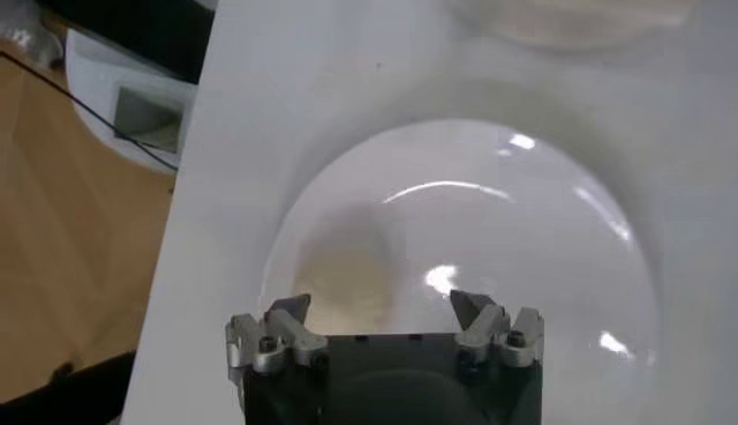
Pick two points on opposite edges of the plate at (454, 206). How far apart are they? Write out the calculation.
Actual size ≈ 30.3 cm
Edges: (307, 187), (659, 328)
Apparent size = √((659 − 307)² + (328 − 187)²) = 379 px
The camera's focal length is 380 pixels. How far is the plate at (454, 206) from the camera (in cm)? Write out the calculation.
Depth = focal length × actual size / apparent size = 380 × 30.3 / 379 = 30.4 cm
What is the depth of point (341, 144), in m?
0.338
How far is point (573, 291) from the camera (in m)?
0.316
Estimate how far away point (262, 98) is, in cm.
34.3
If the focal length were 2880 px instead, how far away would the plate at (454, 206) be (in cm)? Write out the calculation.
Depth = focal length × actual size / apparent size = 2880 × 30.3 / 379 = 230.2 cm
